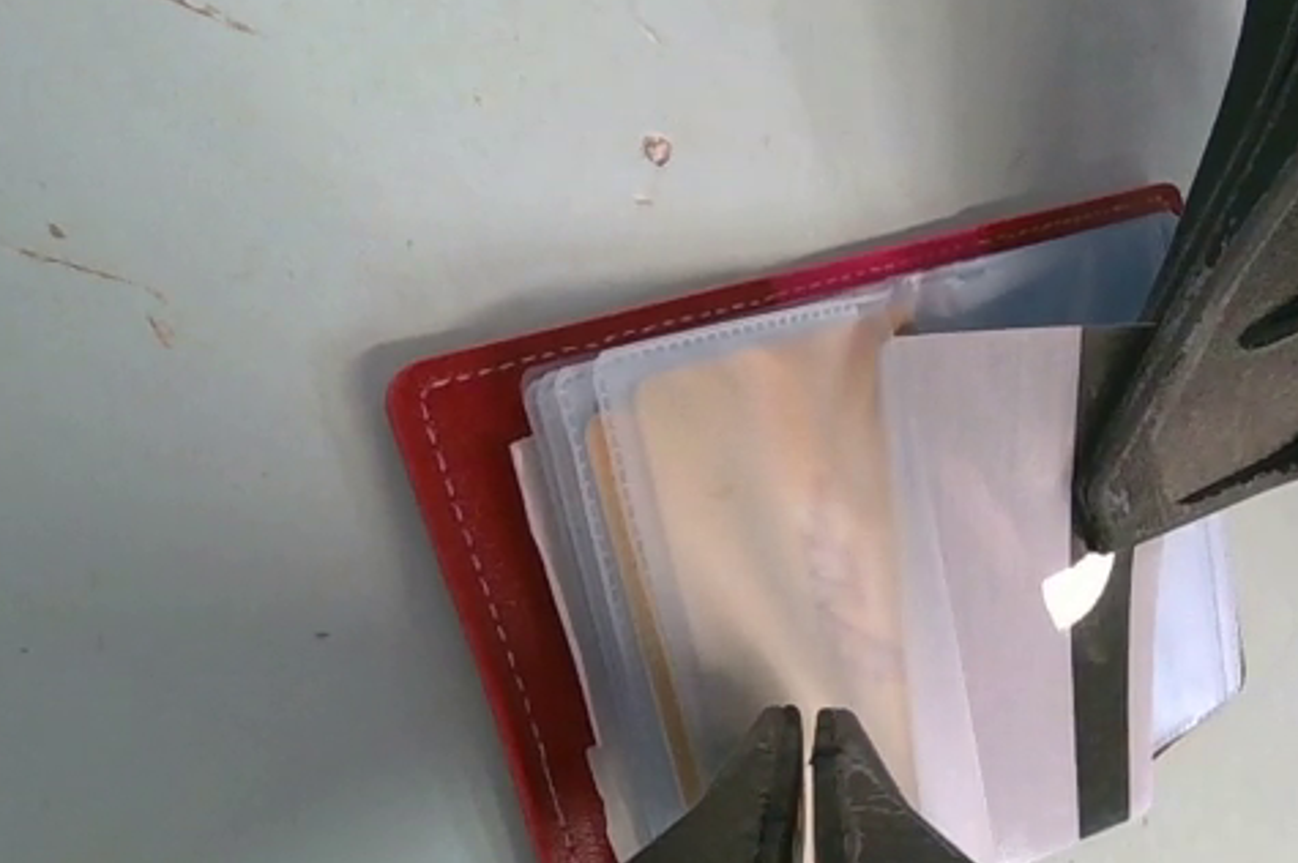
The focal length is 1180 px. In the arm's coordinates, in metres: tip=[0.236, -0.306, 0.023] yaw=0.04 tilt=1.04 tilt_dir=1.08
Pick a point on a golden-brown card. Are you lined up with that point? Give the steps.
Golden-brown card: pixel (758, 509)
Spot straight below the gripper: (714, 717)
Offset right in the picture ≈ -0.004 m
Offset up in the picture ≈ 0.029 m
Picture right, in the arm's axes = (cos(yaw), sin(yaw)) = (cos(0.04), sin(0.04)) = (0.999, 0.040)
Picture up, in the arm's axes = (-sin(yaw), cos(yaw)) = (-0.040, 0.999)
Move = offset right · picture right + offset up · picture up = -0.004 · (0.999, 0.040) + 0.029 · (-0.040, 0.999) = (-0.005, 0.029) m
Target = tip + move = (0.236, -0.306) + (-0.005, 0.029) = (0.231, -0.277) m
Distance to move = √((-0.005)² + 0.029²) = 0.029 m
Lined up (within 0.02 m)? 0.029 ≥ 0.02, so no
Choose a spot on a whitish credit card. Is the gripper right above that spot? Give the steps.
Whitish credit card: pixel (1004, 618)
Spot straight below the gripper: (714, 717)
Offset right in the picture ≈ 0.045 m
Offset up in the picture ≈ 0.013 m
Picture right, in the arm's axes = (cos(yaw), sin(yaw)) = (cos(0.04), sin(0.04)) = (0.999, 0.040)
Picture up, in the arm's axes = (-sin(yaw), cos(yaw)) = (-0.040, 0.999)
Move = offset right · picture right + offset up · picture up = 0.045 · (0.999, 0.040) + 0.013 · (-0.040, 0.999) = (0.044, 0.015) m
Target = tip + move = (0.236, -0.306) + (0.044, 0.015) = (0.280, -0.291) m
Distance to move = √(0.044² + 0.015²) = 0.046 m
Lined up (within 0.02 m)? 0.046 ≥ 0.02, so no
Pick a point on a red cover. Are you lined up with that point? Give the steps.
Red cover: pixel (471, 536)
Spot straight below the gripper: (714, 717)
Offset right in the picture ≈ -0.038 m
Offset up in the picture ≈ 0.026 m
Picture right, in the arm's axes = (cos(yaw), sin(yaw)) = (cos(0.04), sin(0.04)) = (0.999, 0.040)
Picture up, in the arm's axes = (-sin(yaw), cos(yaw)) = (-0.040, 0.999)
Move = offset right · picture right + offset up · picture up = -0.038 · (0.999, 0.040) + 0.026 · (-0.040, 0.999) = (-0.039, 0.024) m
Target = tip + move = (0.236, -0.306) + (-0.039, 0.024) = (0.197, -0.282) m
Distance to move = √((-0.039)² + 0.024²) = 0.046 m
Lined up (within 0.02 m)? 0.046 ≥ 0.02, so no
